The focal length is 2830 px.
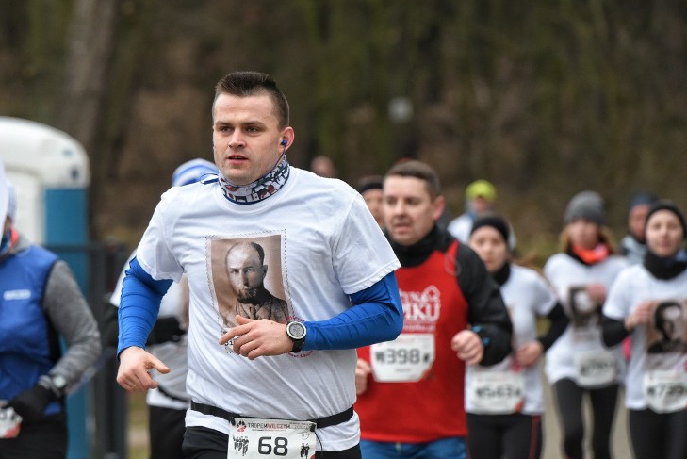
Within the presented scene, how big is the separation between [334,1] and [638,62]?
632 centimetres

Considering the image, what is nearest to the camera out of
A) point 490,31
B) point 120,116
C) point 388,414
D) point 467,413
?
point 388,414

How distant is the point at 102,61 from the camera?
2685 centimetres

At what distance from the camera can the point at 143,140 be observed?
66734mm

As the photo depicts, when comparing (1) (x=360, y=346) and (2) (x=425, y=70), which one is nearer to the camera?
(1) (x=360, y=346)

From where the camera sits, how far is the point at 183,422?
13.2 m

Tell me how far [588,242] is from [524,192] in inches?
1666

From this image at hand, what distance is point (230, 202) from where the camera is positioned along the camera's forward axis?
8.91 metres

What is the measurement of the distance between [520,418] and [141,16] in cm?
1294

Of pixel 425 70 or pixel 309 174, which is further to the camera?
pixel 425 70

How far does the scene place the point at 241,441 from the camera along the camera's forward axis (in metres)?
8.81

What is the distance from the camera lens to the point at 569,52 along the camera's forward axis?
43816mm

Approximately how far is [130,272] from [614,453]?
13562mm

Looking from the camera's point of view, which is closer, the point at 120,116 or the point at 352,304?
the point at 352,304

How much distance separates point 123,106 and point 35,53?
113cm

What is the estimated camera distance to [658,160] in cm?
4147

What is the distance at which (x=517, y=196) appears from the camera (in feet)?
194

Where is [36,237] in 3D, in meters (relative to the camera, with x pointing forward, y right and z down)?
(20.14, -2.19, 0.06)

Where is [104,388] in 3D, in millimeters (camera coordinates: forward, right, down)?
(18955, -1606, 1069)

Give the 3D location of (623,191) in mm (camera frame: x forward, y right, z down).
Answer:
(42247, 4180, -563)

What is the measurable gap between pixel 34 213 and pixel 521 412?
6.03 meters

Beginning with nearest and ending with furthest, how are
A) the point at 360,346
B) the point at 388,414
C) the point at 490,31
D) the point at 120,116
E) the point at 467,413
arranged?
1. the point at 360,346
2. the point at 388,414
3. the point at 467,413
4. the point at 120,116
5. the point at 490,31

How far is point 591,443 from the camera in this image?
58.6ft
